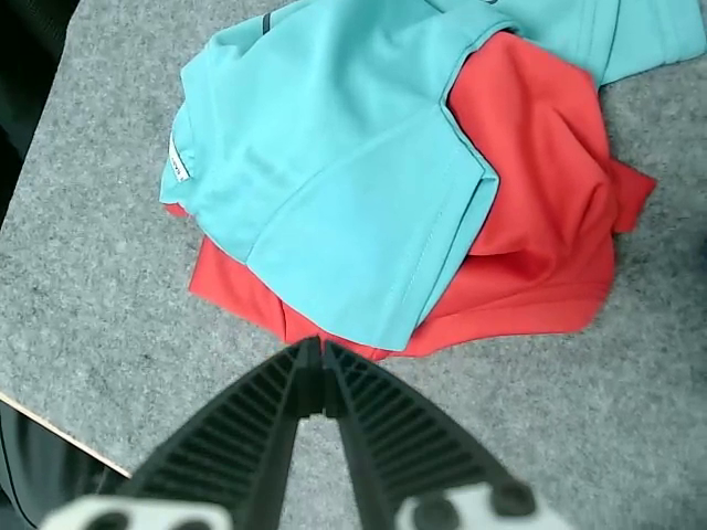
Prompt: Which is nearest the camera out of the red shirt @ (541,243) and pixel (75,434)?
Response: the red shirt @ (541,243)

Prompt: Where along the depth axis is the teal shirt @ (330,165), counting from the camera, in inches?
Response: 9.4 inches

Prompt: Distance of pixel (50,287) from camera < 30 inches? Yes or no?
Response: yes

Prompt: Check whether pixel (445,261) lies at a greater depth than pixel (157,279). Yes or no?
Response: no

Prompt: What's the range from the camera to pixel (186,184), in inches?
Response: 11.6 inches

Prompt: Please tell me the depth of pixel (558,486) as seen from the camera. I need it in inches.
Response: 10.4 inches

Prompt: Find the depth of pixel (632,427). I need it in inches.
Response: 10.1 inches

